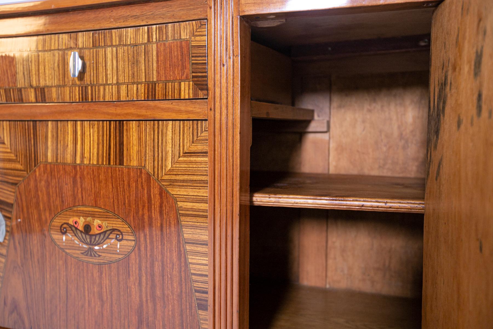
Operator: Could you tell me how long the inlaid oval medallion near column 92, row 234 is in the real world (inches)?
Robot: approx. 6.8 inches
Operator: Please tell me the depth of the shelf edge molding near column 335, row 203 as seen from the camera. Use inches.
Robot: approx. 44.1 inches
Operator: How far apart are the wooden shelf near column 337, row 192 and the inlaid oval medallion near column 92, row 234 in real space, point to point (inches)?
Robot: approx. 19.6 inches
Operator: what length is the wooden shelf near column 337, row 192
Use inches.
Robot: approx. 13.9 inches
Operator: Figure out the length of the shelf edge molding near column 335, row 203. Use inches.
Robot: approx. 13.0 inches
